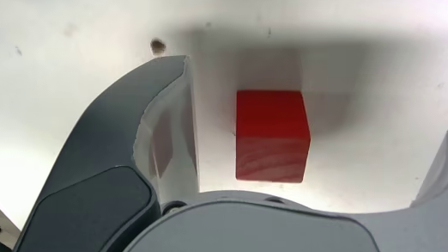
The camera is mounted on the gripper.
Is the width of the red cube @ x=272, y=132 above 3.7 inches? Answer yes or no. No
